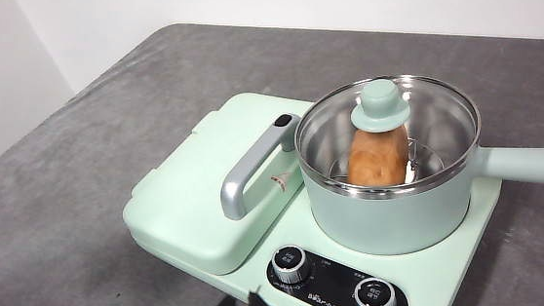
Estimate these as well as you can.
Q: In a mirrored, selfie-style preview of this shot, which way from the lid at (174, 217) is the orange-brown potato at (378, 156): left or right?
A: left
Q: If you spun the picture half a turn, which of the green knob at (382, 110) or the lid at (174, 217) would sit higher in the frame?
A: the lid
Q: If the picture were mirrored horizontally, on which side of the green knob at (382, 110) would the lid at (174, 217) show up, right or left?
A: right
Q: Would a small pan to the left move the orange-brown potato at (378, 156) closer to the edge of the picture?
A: yes
